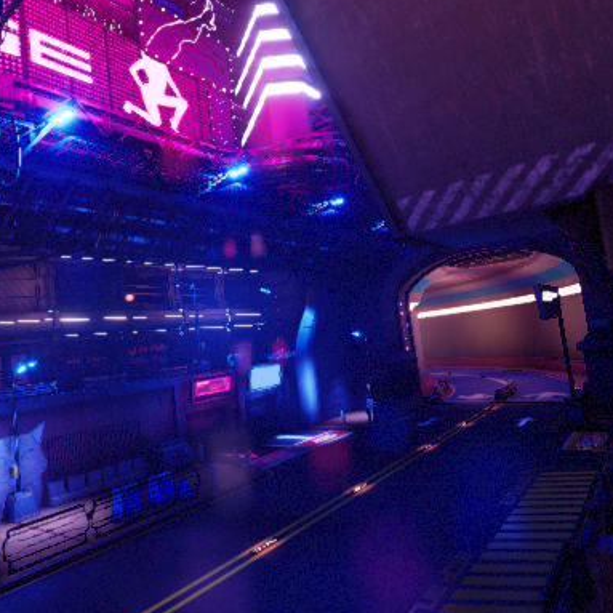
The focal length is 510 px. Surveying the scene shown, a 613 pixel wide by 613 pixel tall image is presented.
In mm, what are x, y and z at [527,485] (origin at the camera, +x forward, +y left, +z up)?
(19580, -7761, -6393)

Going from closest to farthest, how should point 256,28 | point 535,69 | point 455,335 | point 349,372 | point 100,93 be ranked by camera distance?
point 535,69 → point 100,93 → point 349,372 → point 256,28 → point 455,335

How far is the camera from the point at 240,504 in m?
19.8

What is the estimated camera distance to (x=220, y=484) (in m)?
22.4

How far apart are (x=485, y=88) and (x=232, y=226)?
19.2m

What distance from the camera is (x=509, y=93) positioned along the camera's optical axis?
22.8 feet

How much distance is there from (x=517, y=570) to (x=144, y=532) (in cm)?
1166

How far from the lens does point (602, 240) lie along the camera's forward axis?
753 cm

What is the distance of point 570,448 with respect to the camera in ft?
80.0

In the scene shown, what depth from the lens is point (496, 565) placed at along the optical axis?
13.4 meters

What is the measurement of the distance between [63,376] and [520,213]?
1089 inches

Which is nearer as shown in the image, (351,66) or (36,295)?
(351,66)

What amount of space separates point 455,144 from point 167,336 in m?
30.9

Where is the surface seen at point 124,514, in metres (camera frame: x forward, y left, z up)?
(18.17, 6.70, -7.53)

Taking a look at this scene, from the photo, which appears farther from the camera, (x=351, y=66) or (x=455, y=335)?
(x=455, y=335)

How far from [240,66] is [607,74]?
4485cm

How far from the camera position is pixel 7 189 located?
51.0 ft

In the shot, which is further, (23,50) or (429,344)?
(429,344)

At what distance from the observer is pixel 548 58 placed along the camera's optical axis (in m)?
6.53

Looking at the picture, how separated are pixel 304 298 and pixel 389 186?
3488 cm

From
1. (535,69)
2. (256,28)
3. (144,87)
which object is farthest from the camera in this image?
(256,28)

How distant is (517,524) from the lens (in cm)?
1601

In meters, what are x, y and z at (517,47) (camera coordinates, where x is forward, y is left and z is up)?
(6.53, -2.54, 3.19)
